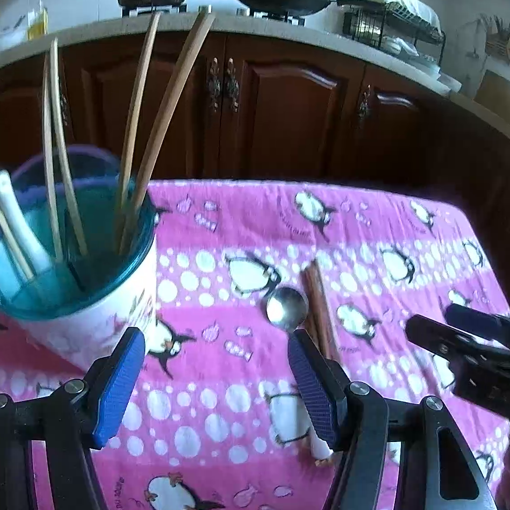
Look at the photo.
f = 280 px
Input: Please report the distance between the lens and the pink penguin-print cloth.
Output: 6.3 in
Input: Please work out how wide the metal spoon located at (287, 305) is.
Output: 1.7 in
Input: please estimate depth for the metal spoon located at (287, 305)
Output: 10.1 in
